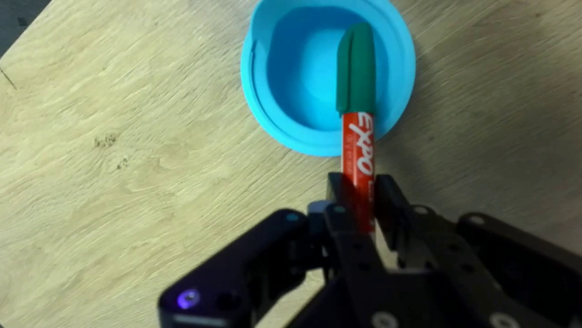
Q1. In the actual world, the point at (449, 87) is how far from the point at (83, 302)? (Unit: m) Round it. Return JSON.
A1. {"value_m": 0.47}

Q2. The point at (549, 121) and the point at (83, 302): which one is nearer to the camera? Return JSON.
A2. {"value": "point at (549, 121)"}

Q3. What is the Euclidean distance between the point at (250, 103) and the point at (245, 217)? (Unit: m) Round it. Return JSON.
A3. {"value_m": 0.15}

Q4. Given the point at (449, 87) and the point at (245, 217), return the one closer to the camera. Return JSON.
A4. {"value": "point at (449, 87)"}

